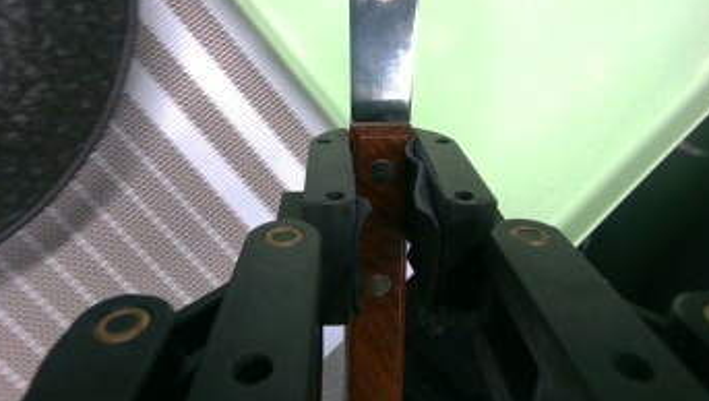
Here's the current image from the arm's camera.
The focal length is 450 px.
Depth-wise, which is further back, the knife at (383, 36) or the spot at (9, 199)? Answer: The spot at (9, 199)
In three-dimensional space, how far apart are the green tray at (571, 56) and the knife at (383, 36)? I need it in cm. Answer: 16.0 cm
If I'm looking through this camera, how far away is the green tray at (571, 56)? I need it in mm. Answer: 216 mm
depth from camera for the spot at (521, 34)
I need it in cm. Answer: 20.8 cm
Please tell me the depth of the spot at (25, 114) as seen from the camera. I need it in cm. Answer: 15.1 cm
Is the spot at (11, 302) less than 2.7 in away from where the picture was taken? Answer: No
